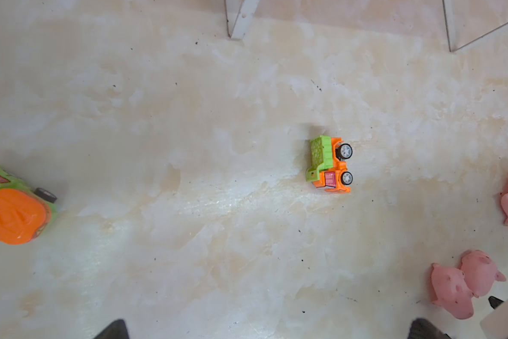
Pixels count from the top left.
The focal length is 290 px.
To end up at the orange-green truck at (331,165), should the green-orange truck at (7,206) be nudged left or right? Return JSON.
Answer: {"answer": "right"}
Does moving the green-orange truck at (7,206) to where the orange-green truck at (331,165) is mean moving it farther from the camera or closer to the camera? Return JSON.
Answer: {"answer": "farther"}
